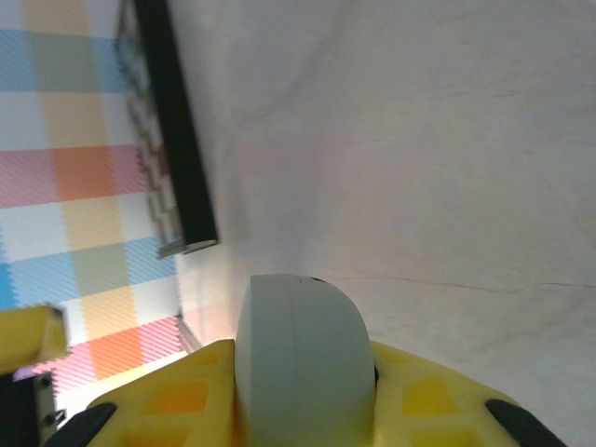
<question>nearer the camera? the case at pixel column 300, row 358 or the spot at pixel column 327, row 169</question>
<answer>the case at pixel column 300, row 358</answer>
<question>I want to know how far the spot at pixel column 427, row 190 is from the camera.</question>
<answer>0.184 metres</answer>
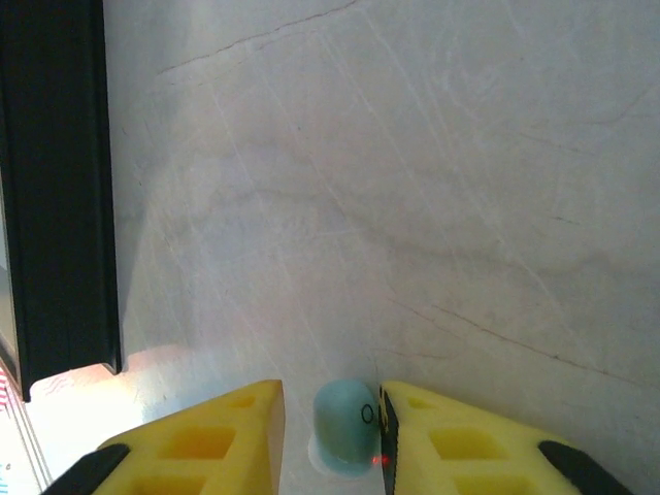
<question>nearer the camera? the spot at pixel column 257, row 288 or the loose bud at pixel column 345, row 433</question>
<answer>the loose bud at pixel column 345, row 433</answer>
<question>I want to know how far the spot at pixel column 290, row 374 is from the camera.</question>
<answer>0.120 metres</answer>
